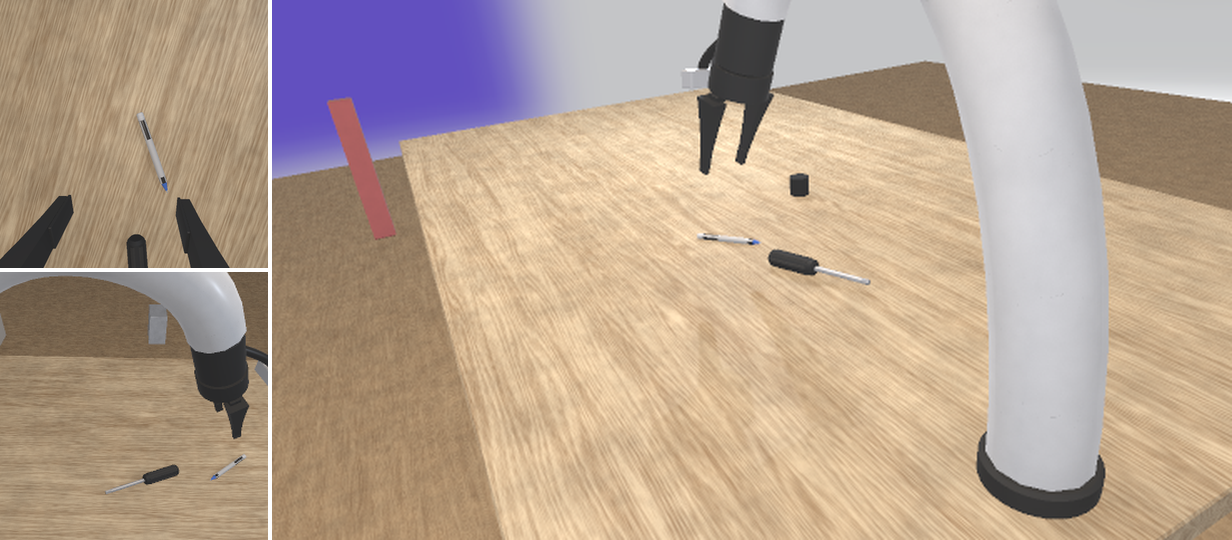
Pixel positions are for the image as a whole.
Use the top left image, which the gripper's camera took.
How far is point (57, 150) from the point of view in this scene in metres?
0.23

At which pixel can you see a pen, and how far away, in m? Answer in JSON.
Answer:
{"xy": [152, 150], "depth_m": 0.210}

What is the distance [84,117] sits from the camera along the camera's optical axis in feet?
0.75

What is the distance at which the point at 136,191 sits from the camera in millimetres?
221

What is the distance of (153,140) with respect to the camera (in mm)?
219

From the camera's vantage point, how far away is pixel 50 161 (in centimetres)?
23.4

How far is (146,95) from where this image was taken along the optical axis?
8.66 inches

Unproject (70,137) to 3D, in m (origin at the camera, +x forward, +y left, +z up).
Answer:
(0.231, 0.085, -0.005)

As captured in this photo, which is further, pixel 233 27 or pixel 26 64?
pixel 26 64

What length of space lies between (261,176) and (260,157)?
22 mm

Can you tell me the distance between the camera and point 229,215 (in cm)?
20.9

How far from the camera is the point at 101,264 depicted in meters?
0.23

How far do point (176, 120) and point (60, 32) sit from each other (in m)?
0.19

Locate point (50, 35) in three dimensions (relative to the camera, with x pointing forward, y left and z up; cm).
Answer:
(23.4, 11.2, 13.2)

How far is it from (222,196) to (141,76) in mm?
179

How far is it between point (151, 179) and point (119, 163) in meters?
0.04
